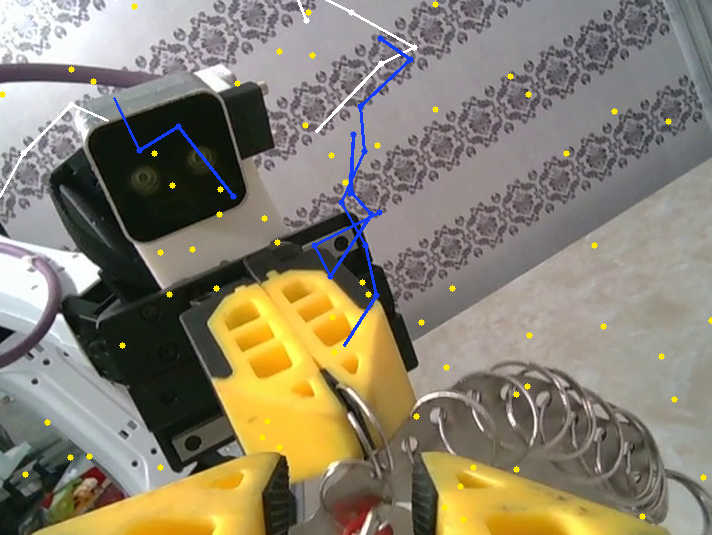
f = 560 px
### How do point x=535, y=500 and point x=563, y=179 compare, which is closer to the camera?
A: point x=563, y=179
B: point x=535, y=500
B

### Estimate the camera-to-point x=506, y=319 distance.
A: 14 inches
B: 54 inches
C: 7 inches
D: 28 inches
D

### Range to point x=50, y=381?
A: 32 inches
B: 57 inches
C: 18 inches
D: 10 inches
C

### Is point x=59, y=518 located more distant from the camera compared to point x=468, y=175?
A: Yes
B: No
A

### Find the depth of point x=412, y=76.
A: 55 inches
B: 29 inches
B

